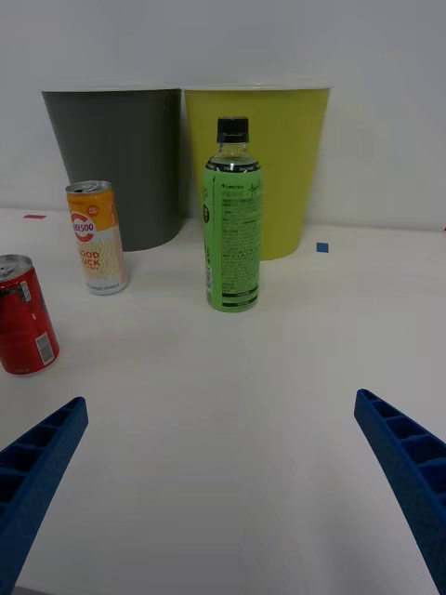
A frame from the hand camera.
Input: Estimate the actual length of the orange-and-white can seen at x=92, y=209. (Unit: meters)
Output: That's around 0.139 m.
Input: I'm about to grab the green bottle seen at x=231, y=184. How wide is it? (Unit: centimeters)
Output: I'd put it at 6.1 cm.
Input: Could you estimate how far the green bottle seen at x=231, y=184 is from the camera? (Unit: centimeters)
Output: Roughly 35.3 cm from the viewpoint.
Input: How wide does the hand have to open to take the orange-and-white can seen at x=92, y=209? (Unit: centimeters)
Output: Around 5.0 cm, I'd say.
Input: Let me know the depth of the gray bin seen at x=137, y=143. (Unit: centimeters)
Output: 49.3 cm, roughly.
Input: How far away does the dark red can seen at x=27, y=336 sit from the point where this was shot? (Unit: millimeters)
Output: About 324 mm from the camera.
